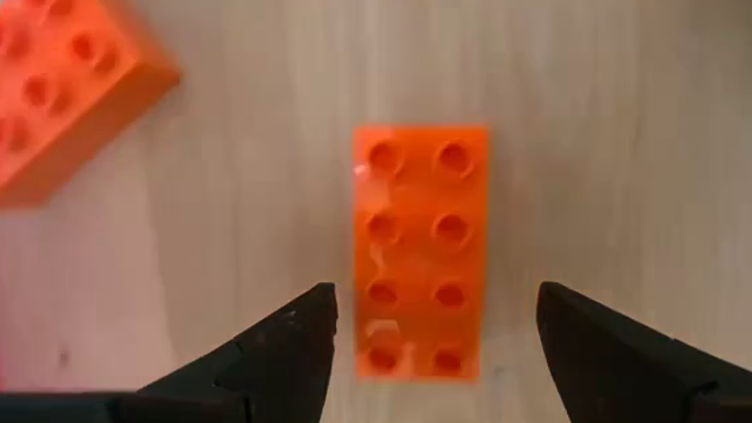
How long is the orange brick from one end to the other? Approximately 6.1 centimeters
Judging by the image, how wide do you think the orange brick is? Approximately 3.1 centimeters
